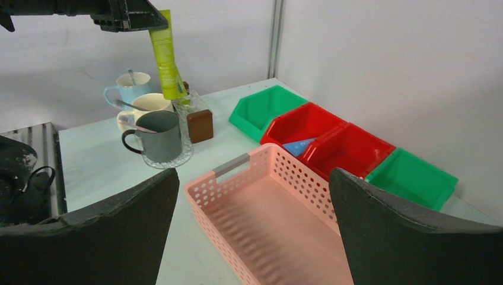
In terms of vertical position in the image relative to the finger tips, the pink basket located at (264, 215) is further down.
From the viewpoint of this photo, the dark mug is 53.9cm away.
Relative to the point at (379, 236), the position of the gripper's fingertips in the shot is higher.
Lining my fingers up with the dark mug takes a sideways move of 19.4cm to the left.
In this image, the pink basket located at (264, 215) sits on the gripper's right.
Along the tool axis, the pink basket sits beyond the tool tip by 12.0cm.
